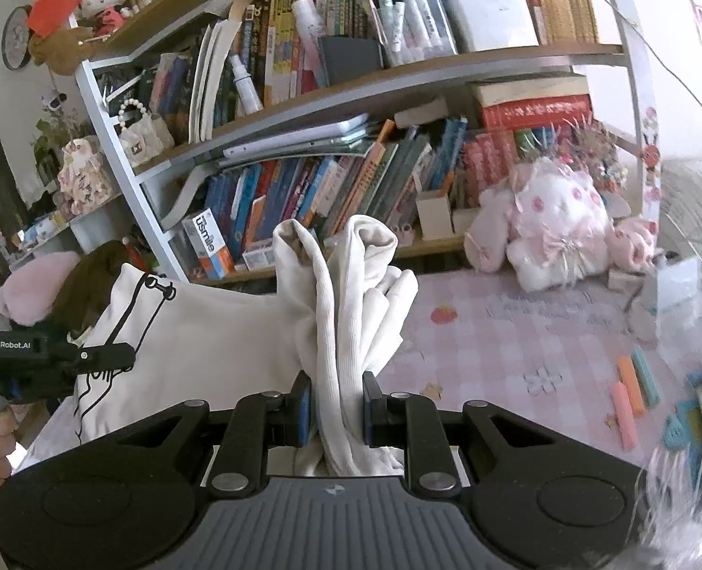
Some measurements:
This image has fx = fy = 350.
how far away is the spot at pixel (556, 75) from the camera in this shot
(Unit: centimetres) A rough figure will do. 43
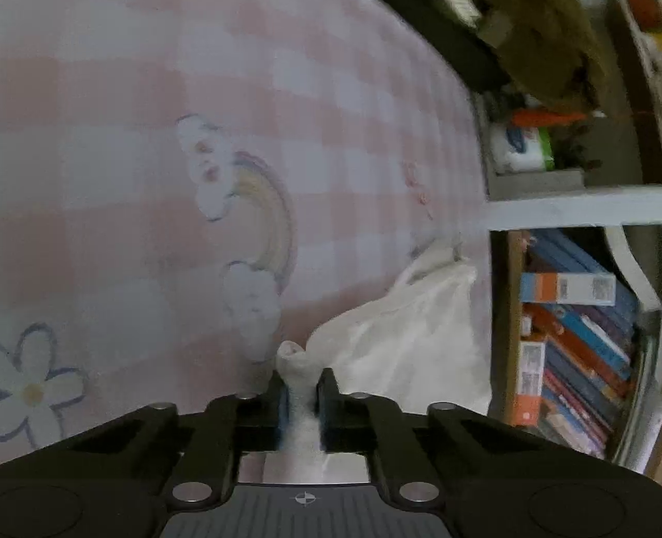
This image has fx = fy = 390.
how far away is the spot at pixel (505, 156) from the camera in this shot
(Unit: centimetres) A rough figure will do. 54
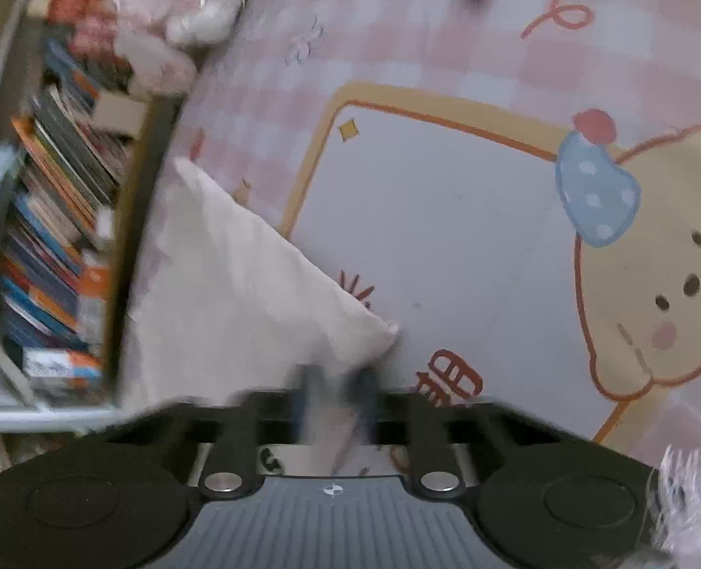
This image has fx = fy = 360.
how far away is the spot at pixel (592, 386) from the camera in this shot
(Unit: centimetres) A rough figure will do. 10
